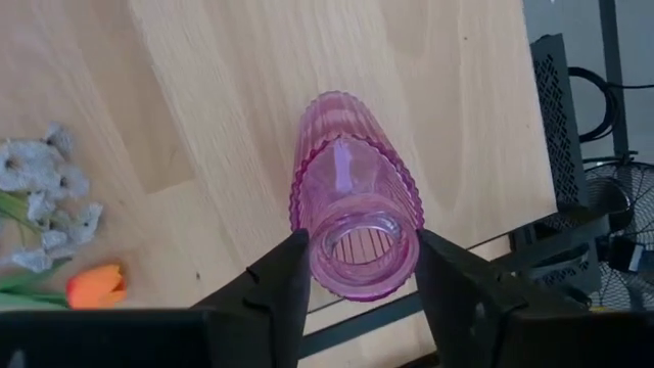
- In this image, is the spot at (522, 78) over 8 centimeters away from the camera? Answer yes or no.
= yes
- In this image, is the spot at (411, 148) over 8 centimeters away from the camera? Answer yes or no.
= yes
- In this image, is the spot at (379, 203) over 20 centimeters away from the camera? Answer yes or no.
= no
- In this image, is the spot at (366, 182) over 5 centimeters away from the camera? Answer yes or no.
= yes
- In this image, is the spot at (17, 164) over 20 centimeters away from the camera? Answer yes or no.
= yes
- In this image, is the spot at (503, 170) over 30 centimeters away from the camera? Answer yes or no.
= no
